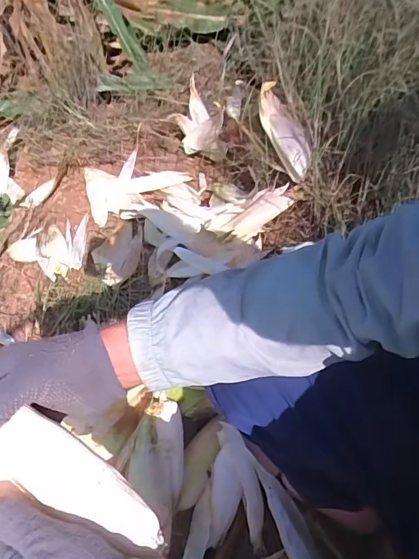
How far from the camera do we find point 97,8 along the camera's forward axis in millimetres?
1334

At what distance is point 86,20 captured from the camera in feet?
4.481

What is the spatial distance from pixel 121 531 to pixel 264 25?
1.370m

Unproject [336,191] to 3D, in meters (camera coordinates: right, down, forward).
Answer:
(0.253, -0.172, 0.897)

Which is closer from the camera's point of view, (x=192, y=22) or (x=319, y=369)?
(x=319, y=369)

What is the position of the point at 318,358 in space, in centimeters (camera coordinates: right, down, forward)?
(9.1, 6.7, 35.8)

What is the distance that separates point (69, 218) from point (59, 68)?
45.6cm

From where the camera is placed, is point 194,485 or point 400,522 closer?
point 400,522

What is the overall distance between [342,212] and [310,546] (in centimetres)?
62.3

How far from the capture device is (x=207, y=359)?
325 mm

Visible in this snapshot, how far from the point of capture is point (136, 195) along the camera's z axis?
1.158 m

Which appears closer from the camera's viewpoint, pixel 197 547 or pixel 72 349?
pixel 72 349

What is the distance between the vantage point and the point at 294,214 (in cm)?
100.1

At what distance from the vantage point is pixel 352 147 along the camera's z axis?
36.00 inches

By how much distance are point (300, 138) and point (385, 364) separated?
0.713 meters

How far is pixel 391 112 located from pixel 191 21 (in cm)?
105.5

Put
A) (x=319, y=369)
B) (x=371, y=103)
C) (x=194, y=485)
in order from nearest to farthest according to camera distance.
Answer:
(x=319, y=369) < (x=194, y=485) < (x=371, y=103)

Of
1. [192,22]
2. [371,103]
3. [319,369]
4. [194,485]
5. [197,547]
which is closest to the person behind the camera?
[319,369]

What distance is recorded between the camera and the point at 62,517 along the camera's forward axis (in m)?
0.283

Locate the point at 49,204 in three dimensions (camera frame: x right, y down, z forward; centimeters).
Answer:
(-43.8, -20.1, 118.6)

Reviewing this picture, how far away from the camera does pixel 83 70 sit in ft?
4.107

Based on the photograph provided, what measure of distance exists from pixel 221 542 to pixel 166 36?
155.6 cm

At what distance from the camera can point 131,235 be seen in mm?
1050
